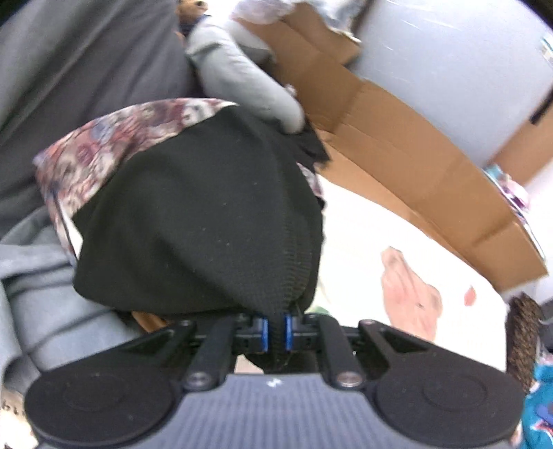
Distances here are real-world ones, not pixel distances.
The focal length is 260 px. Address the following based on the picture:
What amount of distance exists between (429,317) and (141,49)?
69.7 cm

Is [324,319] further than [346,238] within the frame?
No

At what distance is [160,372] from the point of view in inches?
2.28

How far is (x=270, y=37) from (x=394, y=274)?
611mm

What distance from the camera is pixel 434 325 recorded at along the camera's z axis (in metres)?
0.427

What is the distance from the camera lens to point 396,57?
1.395 ft

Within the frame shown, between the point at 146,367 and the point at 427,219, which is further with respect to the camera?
the point at 427,219

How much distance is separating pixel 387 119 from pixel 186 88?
1.526 ft

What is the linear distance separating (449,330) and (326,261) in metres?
0.327

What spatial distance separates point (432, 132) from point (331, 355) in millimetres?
626

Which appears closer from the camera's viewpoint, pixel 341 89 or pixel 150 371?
pixel 150 371

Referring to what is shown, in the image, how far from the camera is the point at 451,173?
519 mm

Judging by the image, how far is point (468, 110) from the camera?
16.53 inches

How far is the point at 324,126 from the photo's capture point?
0.641 metres

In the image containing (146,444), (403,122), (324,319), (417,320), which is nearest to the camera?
(146,444)

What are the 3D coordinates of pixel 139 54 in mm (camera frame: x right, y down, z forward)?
(-206, -284, 269)

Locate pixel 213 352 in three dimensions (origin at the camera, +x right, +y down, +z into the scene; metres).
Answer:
(-0.019, 0.034, 0.073)

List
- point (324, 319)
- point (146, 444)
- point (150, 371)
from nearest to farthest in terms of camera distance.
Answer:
point (146, 444)
point (150, 371)
point (324, 319)

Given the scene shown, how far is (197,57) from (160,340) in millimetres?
437

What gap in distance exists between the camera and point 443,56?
1.180 ft

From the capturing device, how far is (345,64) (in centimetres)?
48.6

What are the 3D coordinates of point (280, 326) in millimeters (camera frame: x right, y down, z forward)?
(2, 38, 112)

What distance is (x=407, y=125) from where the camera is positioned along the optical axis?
51.6 cm
